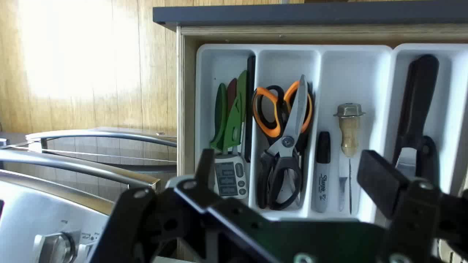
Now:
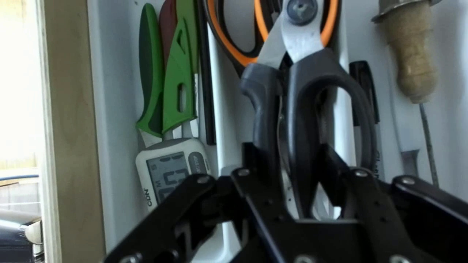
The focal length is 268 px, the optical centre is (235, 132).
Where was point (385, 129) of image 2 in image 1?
[333, 165]
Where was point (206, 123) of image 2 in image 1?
[245, 147]
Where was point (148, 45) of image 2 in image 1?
[220, 105]
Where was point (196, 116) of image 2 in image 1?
[240, 142]
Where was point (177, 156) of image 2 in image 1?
[229, 163]
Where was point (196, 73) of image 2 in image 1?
[243, 121]
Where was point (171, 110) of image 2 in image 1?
[228, 139]
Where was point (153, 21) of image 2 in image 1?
[224, 92]
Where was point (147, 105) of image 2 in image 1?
[217, 135]
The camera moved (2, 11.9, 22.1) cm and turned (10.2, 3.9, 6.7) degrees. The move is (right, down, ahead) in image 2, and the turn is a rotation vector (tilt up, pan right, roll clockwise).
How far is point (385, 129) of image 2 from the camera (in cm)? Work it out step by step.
Same point in image 1: (333, 165)
Lens distortion: small
Corrected for the turn = (333, 165) rotated by (-10.2, -3.9, -6.7) degrees = (322, 203)
Parallax in y = 203 − 129 = 74 px
Pixels from centre = 203 − 132 = 71 px
Depth = (focal length × move down − pixels from centre × move ahead) ÷ parallax = (268 × 11.9 − 71 × 22.1) ÷ 74 = (3189.2 − 1569.1) ÷ 74 = 1620.1 ÷ 74 = 21.9 cm
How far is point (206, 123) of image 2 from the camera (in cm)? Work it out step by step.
Same point in image 1: (245, 147)
Lens distortion: small
Corrected for the turn = (245, 147) rotated by (-10.2, -3.9, -6.7) degrees = (231, 196)
Parallax in y = 196 − 123 = 73 px
Pixels from centre = 196 − 132 = 64 px
Depth = (focal length × move down − pixels from centre × move ahead) ÷ parallax = (268 × 11.9 − 64 × 22.1) ÷ 73 = (3189.2 − 1414.4) ÷ 73 = 1774.8 ÷ 73 = 24.3 cm
